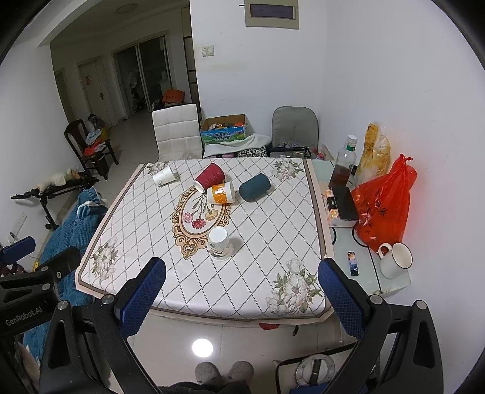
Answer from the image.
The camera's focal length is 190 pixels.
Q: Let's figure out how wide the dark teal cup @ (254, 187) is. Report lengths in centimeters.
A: That'd be about 8.1 cm.
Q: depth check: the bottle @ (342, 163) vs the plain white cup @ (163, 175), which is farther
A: The plain white cup is further away.
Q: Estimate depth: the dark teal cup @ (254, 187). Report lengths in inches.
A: I'd estimate 26.4 in.
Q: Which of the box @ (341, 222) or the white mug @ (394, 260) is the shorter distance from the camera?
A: It's the white mug.
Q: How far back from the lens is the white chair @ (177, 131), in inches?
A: 55.5 in, roughly.
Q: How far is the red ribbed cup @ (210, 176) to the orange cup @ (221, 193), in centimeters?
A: ~10.9 cm
